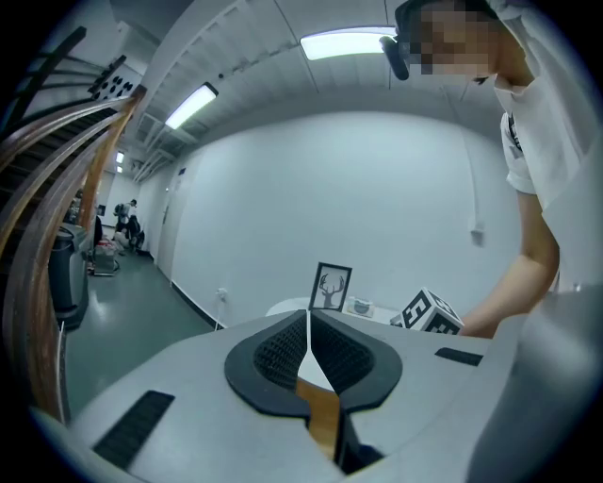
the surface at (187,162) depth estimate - 1871 millimeters
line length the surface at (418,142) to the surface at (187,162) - 3159 millimeters
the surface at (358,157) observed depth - 872 millimeters
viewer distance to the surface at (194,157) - 1781 millimeters
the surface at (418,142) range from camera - 729 millimeters
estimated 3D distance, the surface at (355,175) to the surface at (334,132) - 454 millimeters
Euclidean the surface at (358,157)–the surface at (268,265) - 1000 millimeters
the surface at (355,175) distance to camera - 865 millimeters
